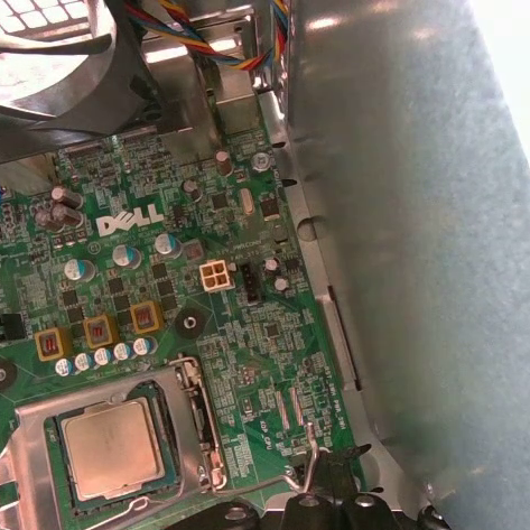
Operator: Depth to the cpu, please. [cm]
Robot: 16.2 cm
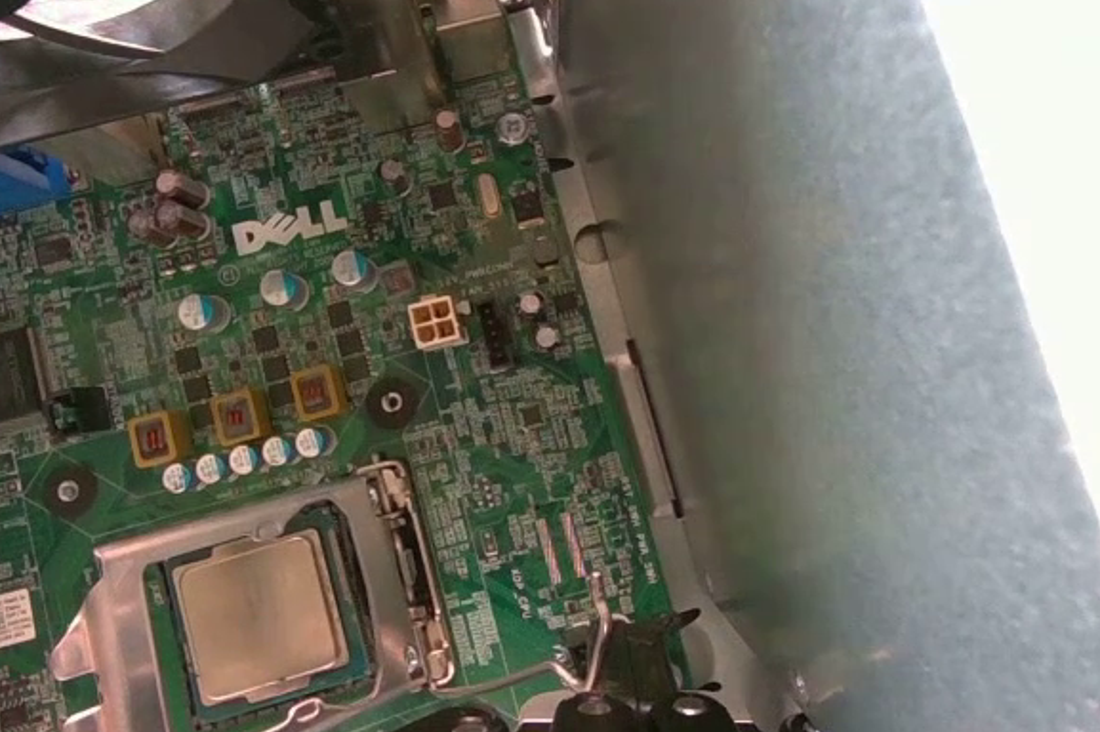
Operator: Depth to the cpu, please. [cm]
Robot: 16.2 cm
